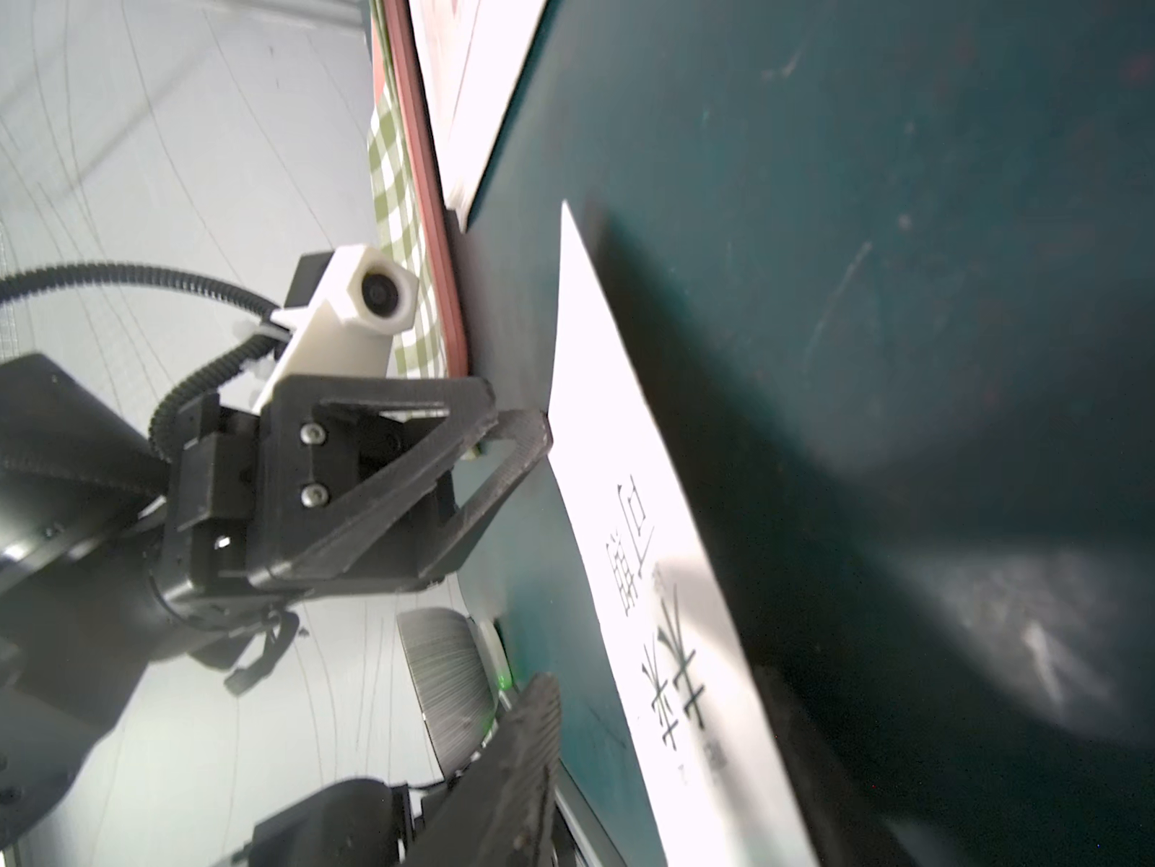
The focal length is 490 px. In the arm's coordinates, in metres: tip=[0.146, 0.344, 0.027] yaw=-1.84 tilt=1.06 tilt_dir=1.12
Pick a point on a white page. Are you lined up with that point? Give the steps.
White page: at (621, 459)
Where the gripper would land if it went straight down: (741, 656)
Gap right in the picture ~ -0.034 m
Gap up in the picture ~ 0.033 m
Picture right, in the arm's axes = (cos(yaw), sin(yaw)) = (cos(-1.84), sin(-1.84)) = (-0.266, -0.964)
Picture up, in the arm's axes = (-sin(yaw), cos(yaw)) = (0.964, -0.266)
Move = gap right * picture right + gap up * picture up = -0.034 * (-0.266, -0.964) + 0.033 * (0.964, -0.266) = (0.041, 0.024) m
New position = tip + move = (0.146, 0.344) + (0.041, 0.024) = (0.187, 0.368) m
Distance to move = sqrt(0.041**2 + 0.024**2) = 0.048 m
Lined up (within 0.02 m)? 0.048 >= 0.02, so no
